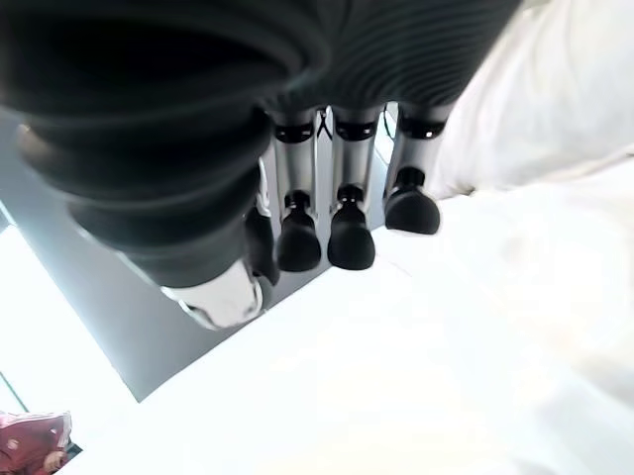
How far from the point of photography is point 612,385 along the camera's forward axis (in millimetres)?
197

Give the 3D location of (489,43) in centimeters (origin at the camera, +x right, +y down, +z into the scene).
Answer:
(4.2, -4.7, 7.0)

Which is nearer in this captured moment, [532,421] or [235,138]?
[235,138]

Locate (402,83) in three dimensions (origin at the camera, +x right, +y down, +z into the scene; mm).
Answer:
(25, -42, 79)

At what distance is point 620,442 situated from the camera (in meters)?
0.17

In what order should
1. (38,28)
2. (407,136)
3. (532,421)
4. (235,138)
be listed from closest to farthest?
1. (38,28)
2. (235,138)
3. (407,136)
4. (532,421)

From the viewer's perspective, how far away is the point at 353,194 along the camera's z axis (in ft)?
0.47

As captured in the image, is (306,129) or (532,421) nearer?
(306,129)

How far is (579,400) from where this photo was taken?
0.20m

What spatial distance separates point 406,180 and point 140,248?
0.11 metres

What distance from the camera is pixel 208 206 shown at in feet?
0.22

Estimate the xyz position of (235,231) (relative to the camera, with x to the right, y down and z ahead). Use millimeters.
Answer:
(-17, -6, 80)

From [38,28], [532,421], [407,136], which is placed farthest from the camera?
[532,421]

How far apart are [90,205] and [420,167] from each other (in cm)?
11.6

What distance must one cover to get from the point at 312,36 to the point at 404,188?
0.09 metres

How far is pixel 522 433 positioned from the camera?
0.20 meters

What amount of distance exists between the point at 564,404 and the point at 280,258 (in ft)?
0.70

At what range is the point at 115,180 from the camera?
2.25 inches

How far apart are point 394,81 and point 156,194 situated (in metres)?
0.06

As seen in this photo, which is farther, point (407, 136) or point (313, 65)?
point (407, 136)

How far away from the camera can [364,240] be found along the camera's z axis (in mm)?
137

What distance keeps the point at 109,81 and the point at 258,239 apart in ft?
0.32

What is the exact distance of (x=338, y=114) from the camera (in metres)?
0.11
